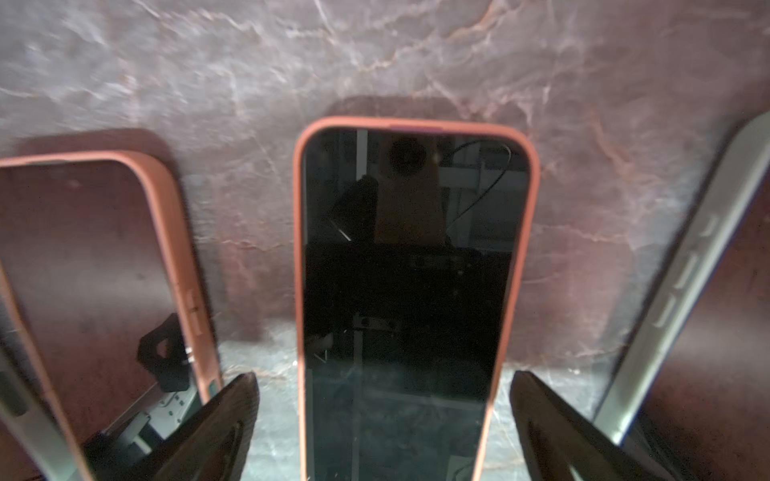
Aligning the claw with the phone at [415, 196] in the end effector's frame takes 0 inches right and 2 inches up.
The phone at [415, 196] appears at a camera distance of 4 inches.
